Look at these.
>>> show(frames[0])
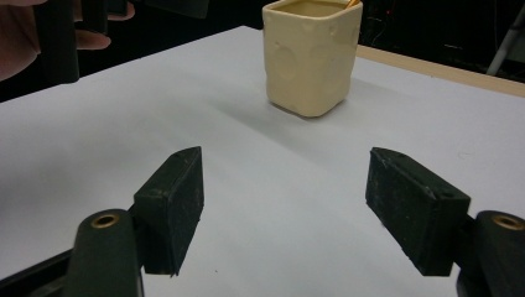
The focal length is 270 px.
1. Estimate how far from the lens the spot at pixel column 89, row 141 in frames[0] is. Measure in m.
0.294 m
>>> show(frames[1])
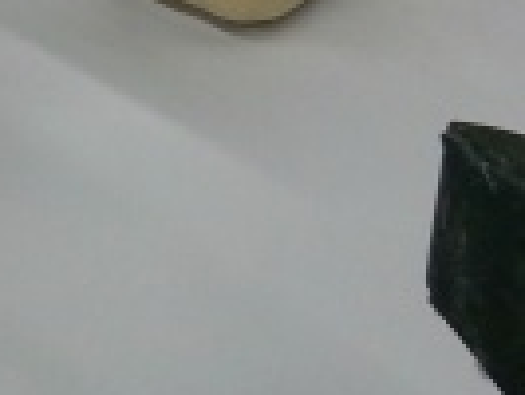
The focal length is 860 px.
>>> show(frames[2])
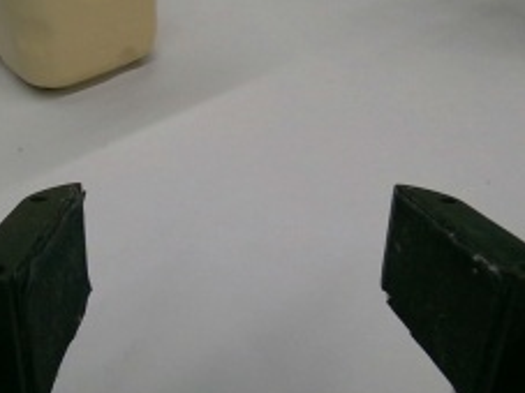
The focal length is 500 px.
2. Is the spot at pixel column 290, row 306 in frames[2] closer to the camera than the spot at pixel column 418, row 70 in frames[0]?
Yes
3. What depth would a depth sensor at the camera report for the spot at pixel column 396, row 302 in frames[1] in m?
0.222 m
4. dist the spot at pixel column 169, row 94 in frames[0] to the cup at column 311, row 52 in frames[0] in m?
0.211 m
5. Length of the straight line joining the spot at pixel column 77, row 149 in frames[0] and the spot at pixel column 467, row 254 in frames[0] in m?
0.332 m
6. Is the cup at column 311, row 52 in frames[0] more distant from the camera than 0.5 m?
No
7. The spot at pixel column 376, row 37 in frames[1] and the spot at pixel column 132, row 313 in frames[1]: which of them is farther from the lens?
The spot at pixel column 376, row 37 in frames[1]
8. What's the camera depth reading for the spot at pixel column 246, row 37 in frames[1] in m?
0.301 m
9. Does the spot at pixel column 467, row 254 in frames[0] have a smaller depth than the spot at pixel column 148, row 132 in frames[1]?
Yes
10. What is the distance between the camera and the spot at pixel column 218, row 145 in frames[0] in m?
0.277 m
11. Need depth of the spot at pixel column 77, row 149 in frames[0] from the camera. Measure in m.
0.285 m
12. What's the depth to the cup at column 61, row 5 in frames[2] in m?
0.227 m
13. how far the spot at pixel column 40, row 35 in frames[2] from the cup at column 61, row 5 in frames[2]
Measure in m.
0.018 m
